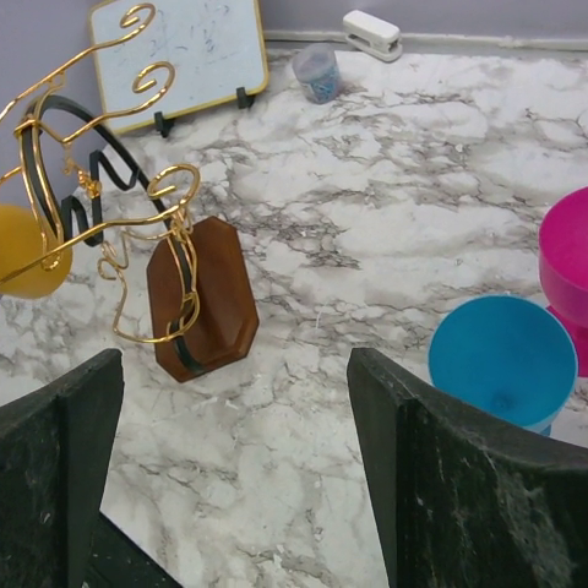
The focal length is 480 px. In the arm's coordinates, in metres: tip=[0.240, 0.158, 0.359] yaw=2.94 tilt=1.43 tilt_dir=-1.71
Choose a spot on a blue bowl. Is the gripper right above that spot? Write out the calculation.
Blue bowl: pixel (502, 355)
Where the gripper would land: (406, 498)
Error right in the image ≈ 0.094 m
Error up in the image ≈ 0.067 m
Image right, in the arm's axes = (cos(yaw), sin(yaw)) = (cos(2.94), sin(2.94)) = (-0.980, 0.200)
Image up, in the arm's axes = (-sin(yaw), cos(yaw)) = (-0.200, -0.980)
Move = error right * image right + error up * image up = 0.094 * (-0.980, 0.200) + 0.067 * (-0.200, -0.980) = (-0.106, -0.047) m
New position = tip + move = (0.240, 0.158) + (-0.106, -0.047) = (0.134, 0.111) m
Length of the move = sqrt((-0.106)^2 + (-0.047)^2) = 0.116 m
Lined up (within 0.02 m)? 0.116 >= 0.02, so no
